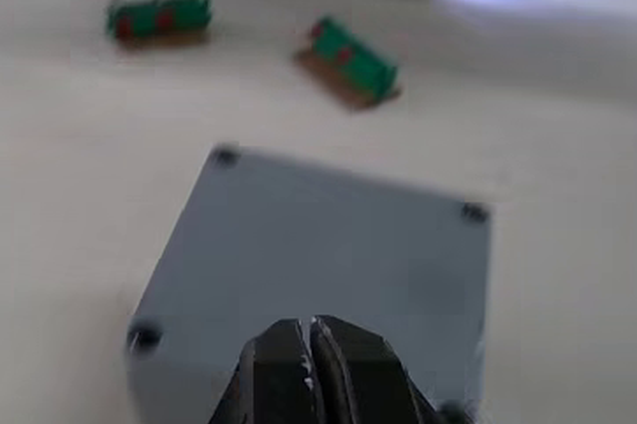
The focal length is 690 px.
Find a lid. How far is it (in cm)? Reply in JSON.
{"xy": [336, 247], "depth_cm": 17.0}
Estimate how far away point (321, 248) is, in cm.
16.9
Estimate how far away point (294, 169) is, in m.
0.186
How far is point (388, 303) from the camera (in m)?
0.161
